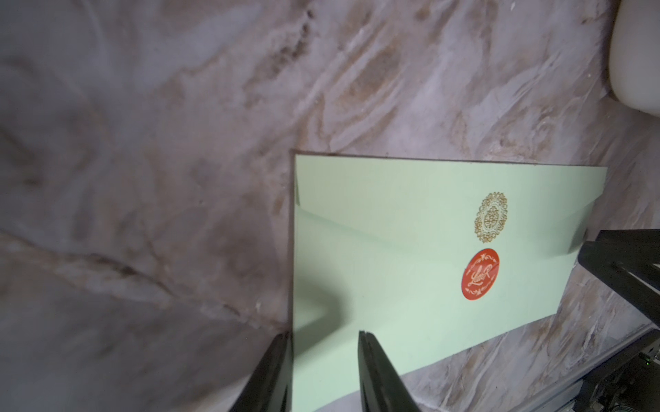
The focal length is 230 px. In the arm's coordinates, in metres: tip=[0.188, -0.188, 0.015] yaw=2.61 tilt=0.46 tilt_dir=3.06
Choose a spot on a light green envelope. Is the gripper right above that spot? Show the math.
Light green envelope: at (386, 241)
Spot straight below the gripper: (320, 332)
Error right in the image ≈ 0.031 m
Error up in the image ≈ 0.034 m
Image right, in the arm's axes = (cos(yaw), sin(yaw)) = (cos(2.61), sin(2.61)) = (-0.862, 0.507)
Image up, in the arm's axes = (-sin(yaw), cos(yaw)) = (-0.507, -0.862)
Move = error right × image right + error up × image up = 0.031 × (-0.862, 0.507) + 0.034 × (-0.507, -0.862) = (-0.044, -0.014) m
Goal = tip + move = (0.188, -0.188) + (-0.044, -0.014) = (0.144, -0.202) m
Distance to move = √((-0.044)² + (-0.014)²) = 0.046 m
Lined up (within 0.02 m)? 0.046 ≥ 0.02, so no
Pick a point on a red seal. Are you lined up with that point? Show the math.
Red seal: at (482, 269)
Spot straight below the gripper: (320, 332)
Error right in the image ≈ 0.101 m
Error up in the image ≈ 0.006 m
Image right, in the arm's axes = (cos(yaw), sin(yaw)) = (cos(2.61), sin(2.61)) = (-0.862, 0.507)
Image up, in the arm's axes = (-sin(yaw), cos(yaw)) = (-0.507, -0.862)
Move = error right × image right + error up × image up = 0.101 × (-0.862, 0.507) + 0.006 × (-0.507, -0.862) = (-0.090, 0.046) m
Goal = tip + move = (0.188, -0.188) + (-0.090, 0.046) = (0.098, -0.142) m
Distance to move = √((-0.090)² + 0.046²) = 0.101 m
Lined up (within 0.02 m)? 0.101 ≥ 0.02, so no
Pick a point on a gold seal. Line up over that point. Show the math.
Gold seal: at (491, 216)
Spot straight below the gripper: (320, 332)
Error right in the image ≈ 0.100 m
Error up in the image ≈ 0.037 m
Image right, in the arm's axes = (cos(yaw), sin(yaw)) = (cos(2.61), sin(2.61)) = (-0.862, 0.507)
Image up, in the arm's axes = (-sin(yaw), cos(yaw)) = (-0.507, -0.862)
Move = error right × image right + error up × image up = 0.100 × (-0.862, 0.507) + 0.037 × (-0.507, -0.862) = (-0.105, 0.019) m
Goal = tip + move = (0.188, -0.188) + (-0.105, 0.019) = (0.083, -0.169) m
Distance to move = √((-0.105)² + 0.019²) = 0.107 m
Lined up before the move (within 0.02 m)? 0.107 ≥ 0.02, so no
